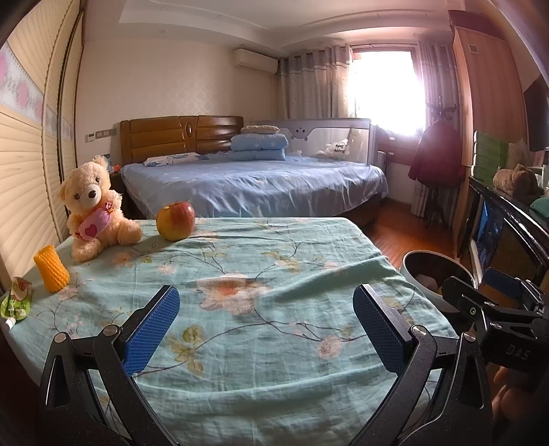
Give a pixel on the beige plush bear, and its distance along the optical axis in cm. x=94, y=206, 34 centimeters
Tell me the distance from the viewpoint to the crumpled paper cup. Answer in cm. Not found.
